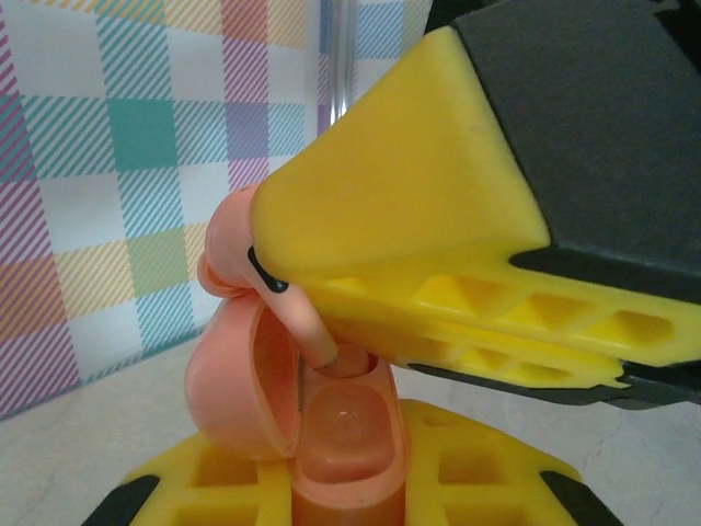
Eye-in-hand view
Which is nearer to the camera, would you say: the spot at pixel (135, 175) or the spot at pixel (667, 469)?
the spot at pixel (667, 469)
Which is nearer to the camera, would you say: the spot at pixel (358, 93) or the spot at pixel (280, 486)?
the spot at pixel (280, 486)
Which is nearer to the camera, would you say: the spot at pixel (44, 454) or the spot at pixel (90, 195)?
the spot at pixel (44, 454)
